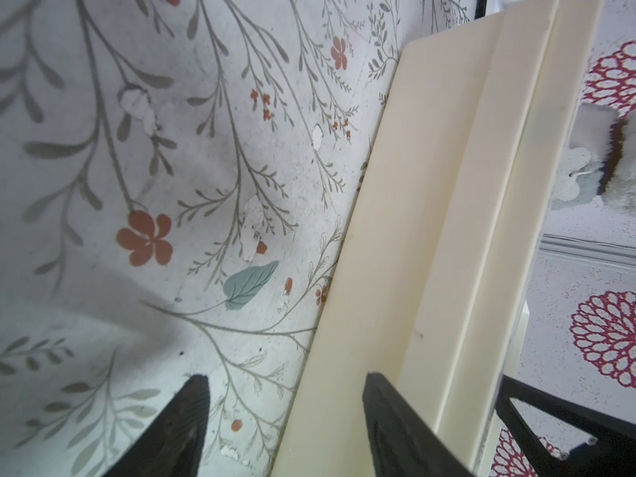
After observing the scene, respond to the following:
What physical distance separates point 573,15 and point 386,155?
0.094 metres

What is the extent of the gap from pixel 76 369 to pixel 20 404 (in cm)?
1.3

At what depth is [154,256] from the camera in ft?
0.281

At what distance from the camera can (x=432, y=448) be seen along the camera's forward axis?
63 millimetres

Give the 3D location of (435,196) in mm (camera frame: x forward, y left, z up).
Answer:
(150, -62, 21)

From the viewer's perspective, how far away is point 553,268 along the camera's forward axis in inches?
31.63

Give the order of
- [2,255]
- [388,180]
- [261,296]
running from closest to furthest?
[2,255], [261,296], [388,180]

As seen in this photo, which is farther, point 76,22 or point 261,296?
point 261,296

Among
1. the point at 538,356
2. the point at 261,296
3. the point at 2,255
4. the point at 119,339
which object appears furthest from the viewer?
the point at 538,356

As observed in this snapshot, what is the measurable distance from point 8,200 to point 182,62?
0.060 meters

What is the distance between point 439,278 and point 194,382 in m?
0.110

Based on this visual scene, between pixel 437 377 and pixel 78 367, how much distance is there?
131 mm

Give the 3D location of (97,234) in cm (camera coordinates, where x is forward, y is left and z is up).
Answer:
(7.0, 6.3, 0.1)

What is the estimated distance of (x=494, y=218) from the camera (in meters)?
0.122

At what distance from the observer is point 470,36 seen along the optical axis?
0.533 feet

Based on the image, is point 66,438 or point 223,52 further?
point 223,52

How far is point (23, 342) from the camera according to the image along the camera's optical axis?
6.2 centimetres

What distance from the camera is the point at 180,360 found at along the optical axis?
99 mm

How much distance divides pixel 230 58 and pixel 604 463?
271 millimetres

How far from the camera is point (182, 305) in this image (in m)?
0.097

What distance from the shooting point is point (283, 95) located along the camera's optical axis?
0.393 ft

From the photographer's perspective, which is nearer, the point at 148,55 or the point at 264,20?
the point at 148,55

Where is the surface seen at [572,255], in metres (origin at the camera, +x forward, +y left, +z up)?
(0.796, -0.687, -0.042)
